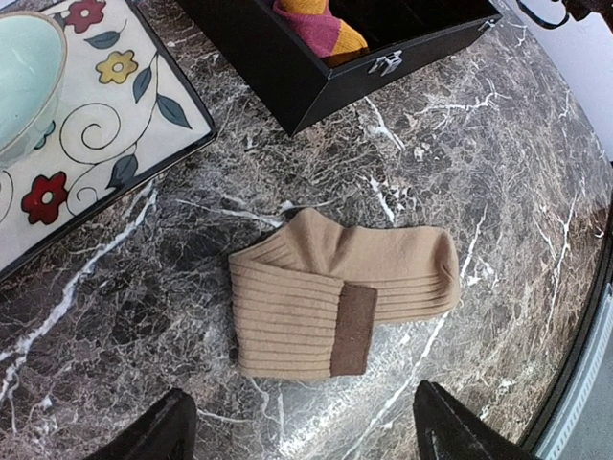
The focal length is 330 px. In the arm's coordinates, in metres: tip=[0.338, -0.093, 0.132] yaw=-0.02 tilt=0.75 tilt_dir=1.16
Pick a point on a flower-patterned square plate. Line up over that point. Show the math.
Flower-patterned square plate: at (130, 117)
Spot straight below the gripper: (248, 362)
Error right in the image ≈ -0.091 m
Error up in the image ≈ 0.159 m
Image right, in the arm's axes = (cos(yaw), sin(yaw)) = (cos(-0.02), sin(-0.02)) = (1.000, -0.020)
Image up, in the arm's axes = (-sin(yaw), cos(yaw)) = (0.020, 1.000)
Move = error right · image right + error up · image up = -0.091 · (1.000, -0.020) + 0.159 · (0.020, 1.000) = (-0.088, 0.161) m
Target = tip + move = (0.338, -0.093) + (-0.088, 0.161) = (0.250, 0.068) m
Length of the move = √((-0.088)² + 0.161²) = 0.183 m
Lined up before moving (within 0.02 m)? 0.183 ≥ 0.02, so no
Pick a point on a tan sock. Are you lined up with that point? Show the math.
Tan sock: at (311, 287)
Spot straight below the gripper: (248, 362)
Error right in the image ≈ 0.042 m
Error up in the image ≈ 0.048 m
Image right, in the arm's axes = (cos(yaw), sin(yaw)) = (cos(-0.02), sin(-0.02)) = (1.000, -0.020)
Image up, in the arm's axes = (-sin(yaw), cos(yaw)) = (0.020, 1.000)
Move = error right · image right + error up · image up = 0.042 · (1.000, -0.020) + 0.048 · (0.020, 1.000) = (0.043, 0.047) m
Target = tip + move = (0.338, -0.093) + (0.043, 0.047) = (0.381, -0.046) m
Length of the move = √(0.043² + 0.047²) = 0.064 m
Lined up (within 0.02 m)? 0.064 ≥ 0.02, so no
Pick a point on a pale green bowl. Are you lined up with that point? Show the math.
Pale green bowl: at (34, 104)
Spot straight below the gripper: (248, 362)
Error right in the image ≈ -0.141 m
Error up in the image ≈ 0.134 m
Image right, in the arm's axes = (cos(yaw), sin(yaw)) = (cos(-0.02), sin(-0.02)) = (1.000, -0.020)
Image up, in the arm's axes = (-sin(yaw), cos(yaw)) = (0.020, 1.000)
Move = error right · image right + error up · image up = -0.141 · (1.000, -0.020) + 0.134 · (0.020, 1.000) = (-0.138, 0.137) m
Target = tip + move = (0.338, -0.093) + (-0.138, 0.137) = (0.200, 0.044) m
Length of the move = √((-0.138)² + 0.137²) = 0.194 m
Lined up (within 0.02 m)? 0.194 ≥ 0.02, so no
